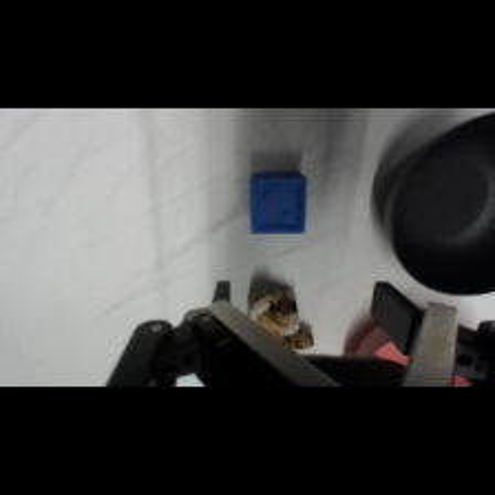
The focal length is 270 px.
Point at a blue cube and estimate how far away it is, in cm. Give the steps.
Position in the image: (277, 199)
Endpoints: (279, 173), (279, 233)
Size in pixels = 233 - 173 = 60 px
True size ~ 6.0 cm
Depth = focal length * true size / size in pixels = 270 * 6.0 / 60 = 27.0 cm
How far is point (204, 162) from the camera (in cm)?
30.3
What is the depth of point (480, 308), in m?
0.354
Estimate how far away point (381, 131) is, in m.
0.289
